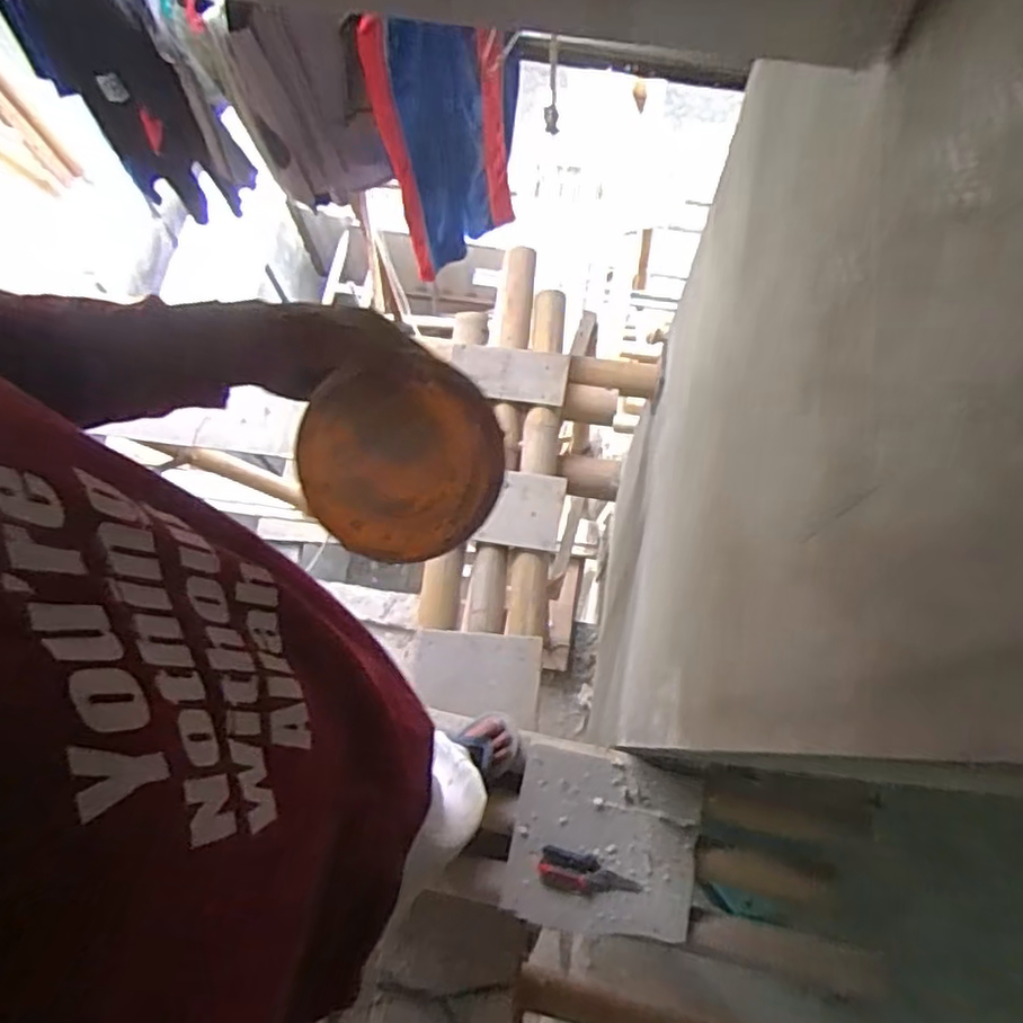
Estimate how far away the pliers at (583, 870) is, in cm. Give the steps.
Edges: (537, 864), (641, 888)
Physical size across the line of sight ≈ 18.5 cm
Size in the image = √((641 - 537)² + (888 - 864)²) = 107 px
Focal length ≈ 770 px
Distance = focal length · physical size / size in the image = 770 · 18.5 / 107 = 133.1 cm
